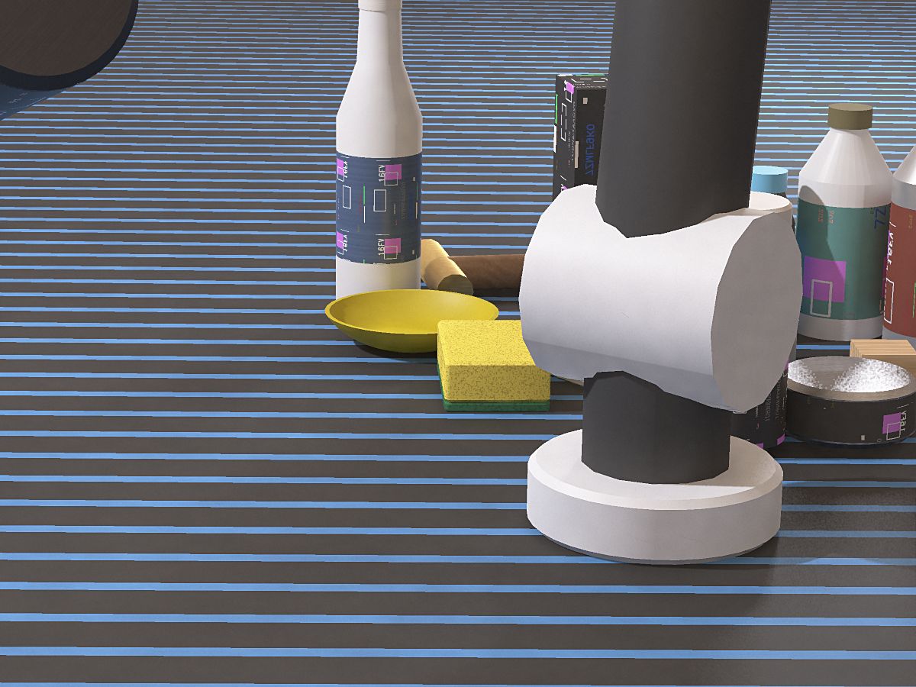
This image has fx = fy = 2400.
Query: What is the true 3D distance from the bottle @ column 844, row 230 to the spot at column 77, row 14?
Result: ~0.94 m
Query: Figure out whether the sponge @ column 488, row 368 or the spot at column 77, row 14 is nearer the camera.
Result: the spot at column 77, row 14
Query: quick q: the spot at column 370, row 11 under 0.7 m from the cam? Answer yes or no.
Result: no
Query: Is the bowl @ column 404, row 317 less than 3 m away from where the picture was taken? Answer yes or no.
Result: yes
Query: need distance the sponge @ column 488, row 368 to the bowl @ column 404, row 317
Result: ~0.21 m
